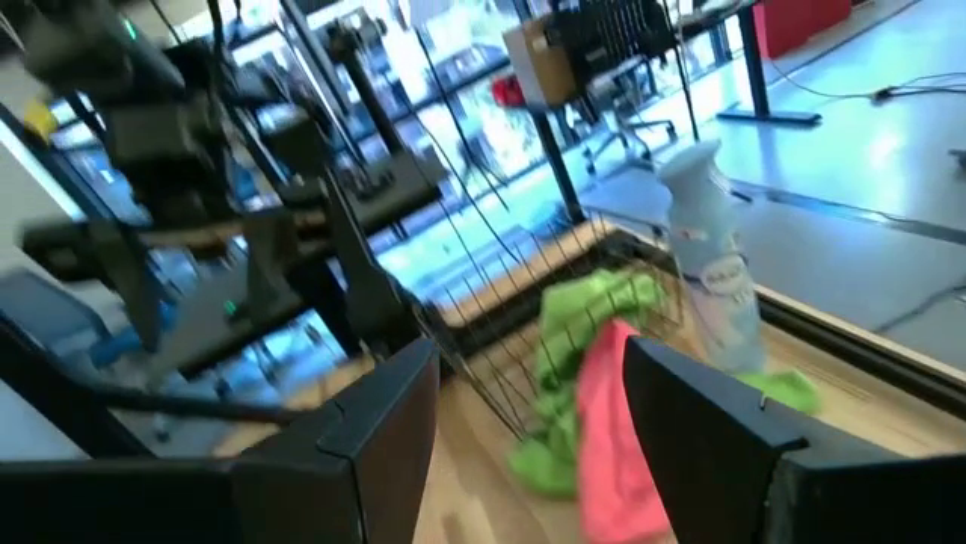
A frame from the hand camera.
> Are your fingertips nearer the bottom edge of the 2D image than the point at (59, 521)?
No.
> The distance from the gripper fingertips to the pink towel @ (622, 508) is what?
Approximately 0.358 m.
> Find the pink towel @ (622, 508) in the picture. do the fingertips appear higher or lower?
Higher.
